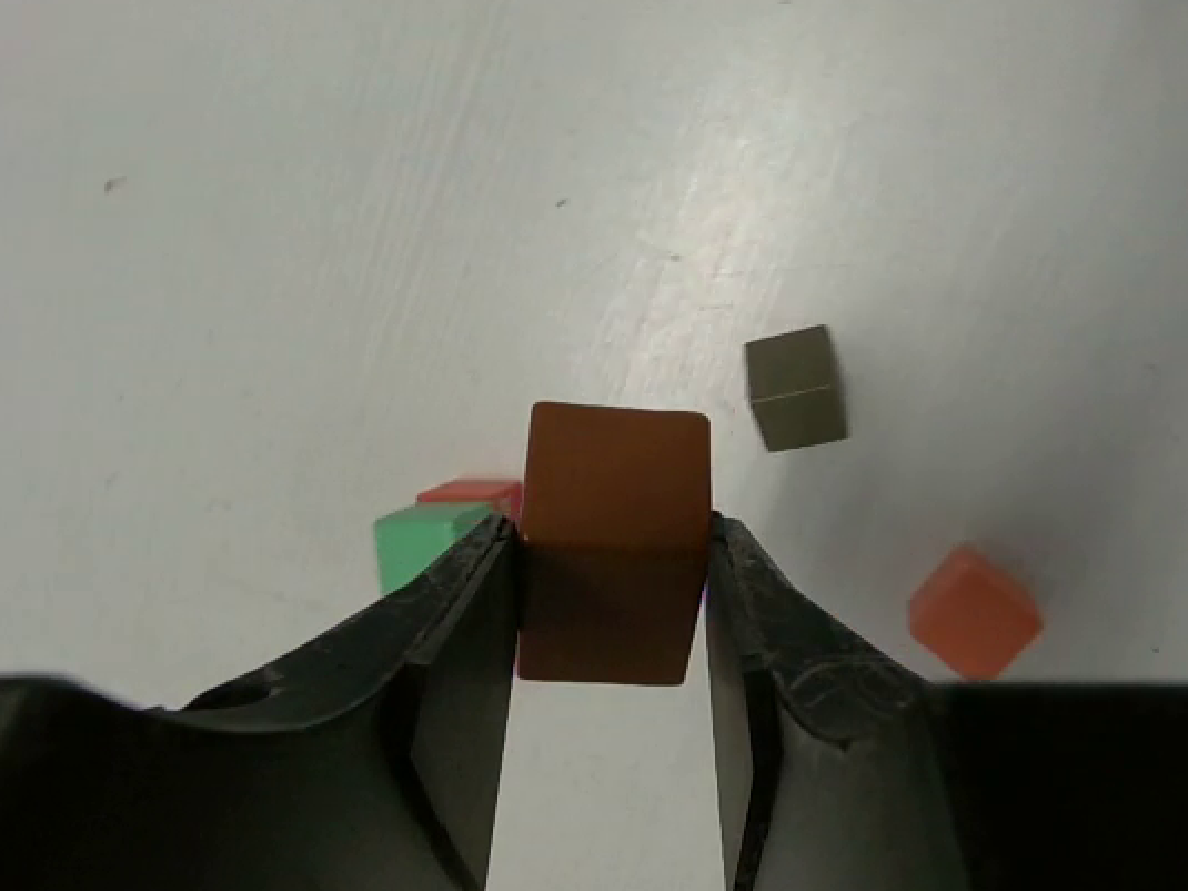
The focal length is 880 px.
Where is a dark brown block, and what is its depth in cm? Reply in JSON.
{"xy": [613, 525], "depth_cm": 13.5}
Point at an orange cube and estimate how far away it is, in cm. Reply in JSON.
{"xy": [969, 609], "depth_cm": 27.1}
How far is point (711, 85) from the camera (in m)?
0.296
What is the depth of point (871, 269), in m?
0.292
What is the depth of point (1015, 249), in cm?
28.0
